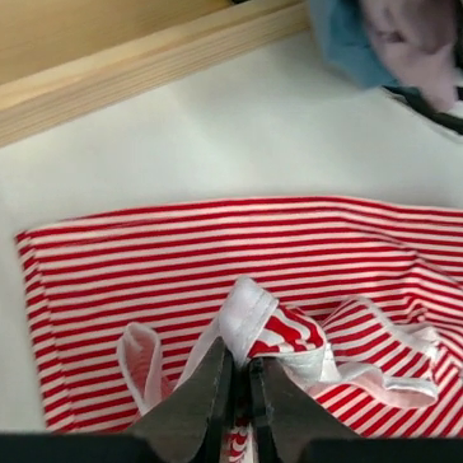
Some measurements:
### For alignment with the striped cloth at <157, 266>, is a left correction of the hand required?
Yes.

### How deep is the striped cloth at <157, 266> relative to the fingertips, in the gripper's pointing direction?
178 mm.

